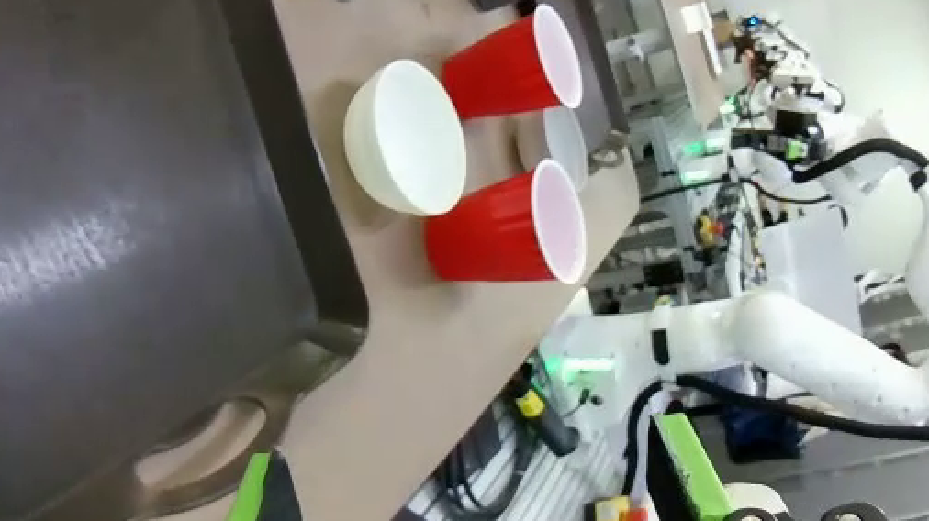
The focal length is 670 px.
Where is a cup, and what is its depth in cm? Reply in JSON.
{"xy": [518, 228], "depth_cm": 47.8}
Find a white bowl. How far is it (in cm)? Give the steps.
Location: (402, 131)
Opposite edges: (394, 61), (413, 214)
Apparent span = √((413 − 394)² + (214 − 61)²) = 154 px
Physical span ≈ 10.6 cm
Distance from the camera = focal length × physical span / apparent span = 670 × 10.6 / 154 = 46.1 cm
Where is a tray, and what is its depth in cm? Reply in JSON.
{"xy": [105, 255], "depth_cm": 28.6}
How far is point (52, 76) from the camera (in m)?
0.275
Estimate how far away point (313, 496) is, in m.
0.368
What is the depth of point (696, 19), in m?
2.652
